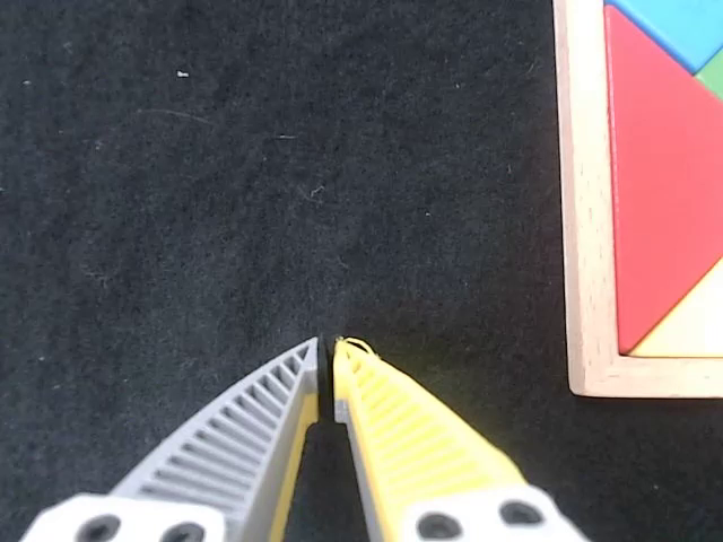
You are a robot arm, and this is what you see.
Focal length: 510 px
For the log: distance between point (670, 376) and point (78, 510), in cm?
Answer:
around 13.4 cm
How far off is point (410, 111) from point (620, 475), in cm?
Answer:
around 11.5 cm
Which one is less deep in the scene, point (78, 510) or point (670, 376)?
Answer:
point (78, 510)
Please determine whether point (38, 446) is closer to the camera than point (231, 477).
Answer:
nope
